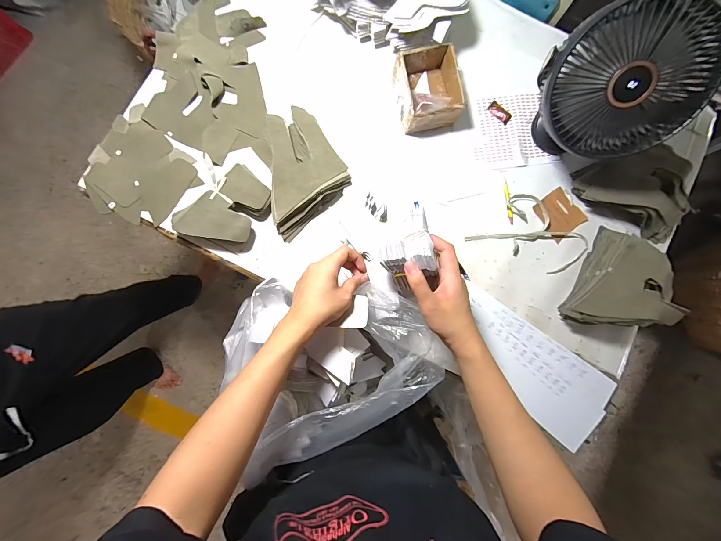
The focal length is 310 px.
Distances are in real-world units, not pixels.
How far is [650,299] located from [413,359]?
1.349 ft

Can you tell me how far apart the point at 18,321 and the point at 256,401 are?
672 mm

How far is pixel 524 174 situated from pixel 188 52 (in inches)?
26.05

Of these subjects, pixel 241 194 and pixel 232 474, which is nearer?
pixel 232 474

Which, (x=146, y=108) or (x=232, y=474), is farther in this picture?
(x=146, y=108)

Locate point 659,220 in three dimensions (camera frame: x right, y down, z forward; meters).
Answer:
(0.545, -0.091, 0.559)

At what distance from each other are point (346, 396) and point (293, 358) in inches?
9.23

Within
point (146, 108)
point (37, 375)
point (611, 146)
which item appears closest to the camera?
point (611, 146)

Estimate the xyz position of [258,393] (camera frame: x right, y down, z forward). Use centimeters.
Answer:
(-11.6, 14.0, 34.9)

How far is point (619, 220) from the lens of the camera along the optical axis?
580 mm

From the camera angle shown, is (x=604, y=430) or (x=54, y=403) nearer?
(x=54, y=403)

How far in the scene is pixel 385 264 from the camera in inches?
16.08

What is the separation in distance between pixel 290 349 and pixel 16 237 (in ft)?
5.262

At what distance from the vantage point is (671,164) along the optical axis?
52.3cm

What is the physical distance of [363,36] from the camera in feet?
1.953

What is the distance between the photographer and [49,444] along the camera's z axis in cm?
73.0

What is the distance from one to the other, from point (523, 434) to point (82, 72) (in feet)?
7.208

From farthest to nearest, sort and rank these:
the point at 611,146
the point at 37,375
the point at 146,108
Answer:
1. the point at 37,375
2. the point at 146,108
3. the point at 611,146

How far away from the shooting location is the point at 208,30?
57.3 cm

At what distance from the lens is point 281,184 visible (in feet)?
1.723

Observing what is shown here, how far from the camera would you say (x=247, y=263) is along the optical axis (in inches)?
21.37

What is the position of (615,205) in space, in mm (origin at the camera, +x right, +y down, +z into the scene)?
(462, -117, 555)

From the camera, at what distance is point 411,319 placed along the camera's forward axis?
0.447 meters
